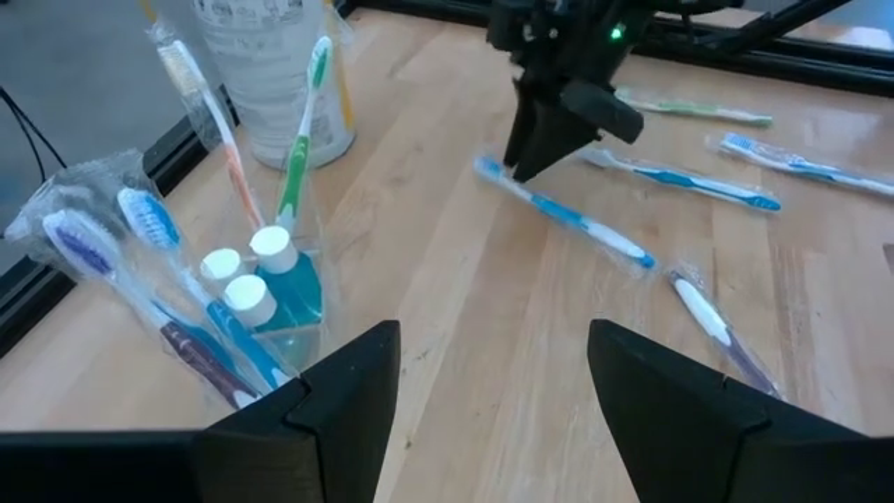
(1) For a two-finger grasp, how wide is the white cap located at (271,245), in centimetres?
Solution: I'd say 2.0 cm.
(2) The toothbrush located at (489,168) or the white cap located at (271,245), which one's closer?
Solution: The white cap.
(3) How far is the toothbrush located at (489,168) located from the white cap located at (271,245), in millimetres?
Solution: Best guess: 244 mm.
